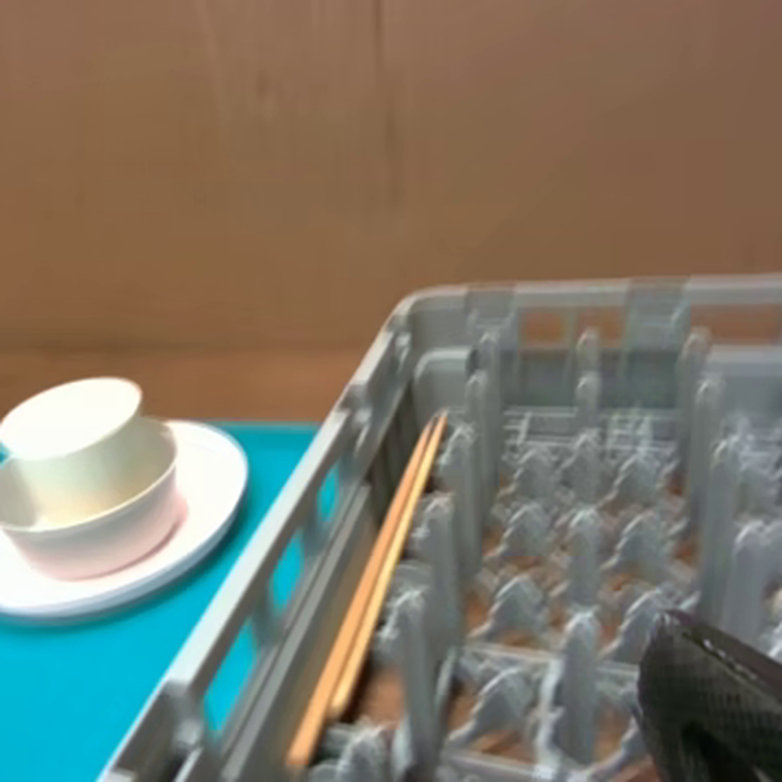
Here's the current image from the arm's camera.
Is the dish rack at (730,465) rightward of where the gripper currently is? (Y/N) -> Y
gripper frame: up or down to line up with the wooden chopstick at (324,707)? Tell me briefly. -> It's down.
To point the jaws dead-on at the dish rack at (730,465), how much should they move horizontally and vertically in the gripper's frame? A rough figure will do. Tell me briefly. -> Go 17 cm to the right and 8 cm down.
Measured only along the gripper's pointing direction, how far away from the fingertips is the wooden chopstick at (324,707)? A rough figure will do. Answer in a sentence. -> In the pointing direction, the distance still to close between the jaws and the wooden chopstick at (324,707) is 12 cm.
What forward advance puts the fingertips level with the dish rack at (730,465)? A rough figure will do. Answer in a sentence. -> The dish rack at (730,465) lies ahead of the gripper tips, along the gripper axis, by 18 cm.
